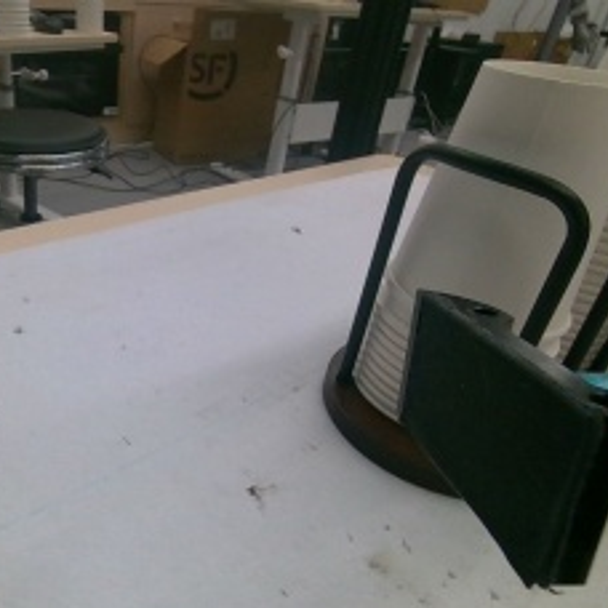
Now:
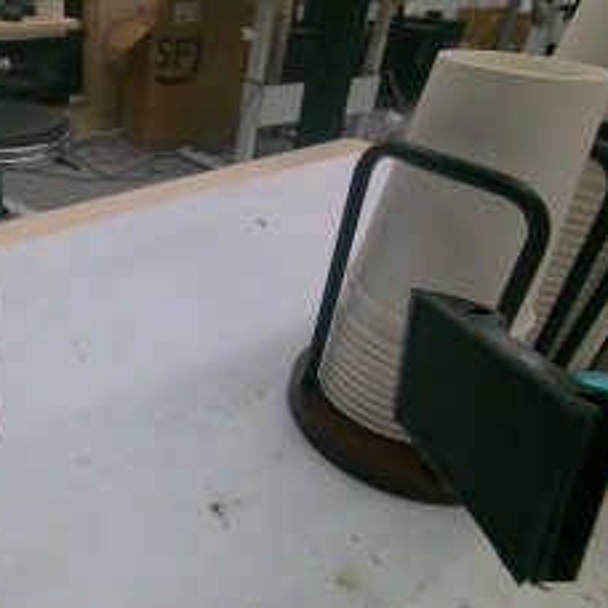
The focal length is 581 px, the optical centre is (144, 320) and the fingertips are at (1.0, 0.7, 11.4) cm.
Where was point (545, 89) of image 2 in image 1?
[587, 97]
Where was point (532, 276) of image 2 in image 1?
[568, 279]
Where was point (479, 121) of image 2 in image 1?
[521, 126]
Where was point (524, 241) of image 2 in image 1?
[562, 243]
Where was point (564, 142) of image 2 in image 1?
[604, 149]
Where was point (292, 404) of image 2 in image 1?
[326, 399]
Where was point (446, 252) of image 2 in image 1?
[485, 253]
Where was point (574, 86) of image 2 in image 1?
out of view
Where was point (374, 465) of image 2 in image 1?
[407, 459]
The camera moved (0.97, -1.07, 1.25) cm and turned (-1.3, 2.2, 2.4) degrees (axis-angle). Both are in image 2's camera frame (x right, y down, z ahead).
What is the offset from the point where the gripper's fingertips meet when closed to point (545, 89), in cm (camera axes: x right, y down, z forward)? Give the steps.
Match in image 1: (587, 97)
Lens distortion: small
Without the rotation = (587, 97) rotated by (1.3, -2.2, -2.4) degrees = (547, 71)
Disparity in y = 71 − 89 = -18 px
Pixels from centre = 71 − 320 = -249 px
Depth = (focal length × move down − pixels from centre × move ahead) ÷ disparity = (581 × (-1.07) − (-249) × 1.25) ÷ (-18) = (-621.67 − (-311.25)) ÷ (-18) = -310.42 ÷ (-18) = 17.2 cm
Right of the camera ≈ 12.0 cm
Down from the camera ≈ -7.0 cm
From the fingertips = (right, down, depth) − fingertips = (12.0, -7.0, 17.2) − (1.0, 0.7, 11.4) = (11.0, -7.7, 5.8) cm
Between the fingers? no
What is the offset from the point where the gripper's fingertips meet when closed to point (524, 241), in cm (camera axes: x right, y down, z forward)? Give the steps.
Match in image 1: (562, 243)
Lens distortion: small
Without the rotation = (562, 243) rotated by (1.3, -2.2, -2.4) degrees = (527, 215)
Disparity in y = 215 − 241 = -26 px
Pixels from centre = 215 − 320 = -105 px
Depth = (focal length × move down − pixels from centre × move ahead) ÷ disparity = (581 × (-1.07) − (-105) × 1.25) ÷ (-26) = (-621.67 − (-131.25)) ÷ (-26) = -490.42 ÷ (-26) = 18.9 cm
Right of the camera = (x − centre x) × depth ÷ focal length = (524 − 144) × 18.9 ÷ 581 = 12.4 cm
Down from the camera = (y − centre y) × depth ÷ focal length = (241 − 320) × 18.9 ÷ 581 = -2.6 cm
From the fingertips = (right, down, depth) − fingertips = (12.4, -2.6, 18.9) − (1.0, 0.7, 11.4) = (11.4, -3.3, 7.5) cm
Between the fingers? no
